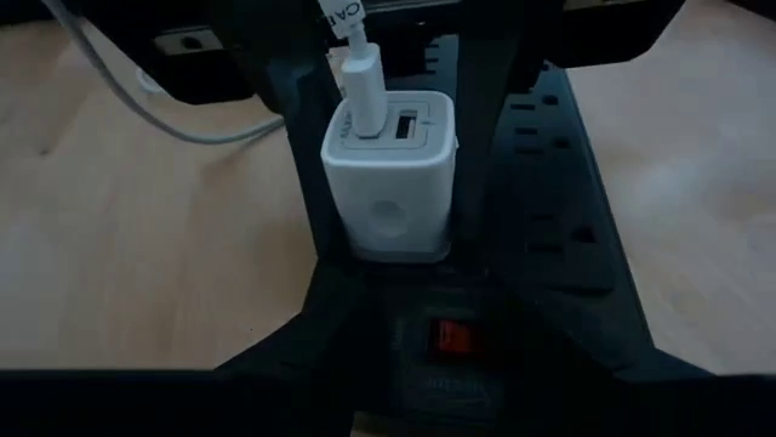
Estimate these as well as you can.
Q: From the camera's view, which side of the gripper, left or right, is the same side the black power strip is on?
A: Right.
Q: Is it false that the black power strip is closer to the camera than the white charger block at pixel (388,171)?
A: Yes.
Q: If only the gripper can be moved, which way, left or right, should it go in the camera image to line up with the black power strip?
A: Right.
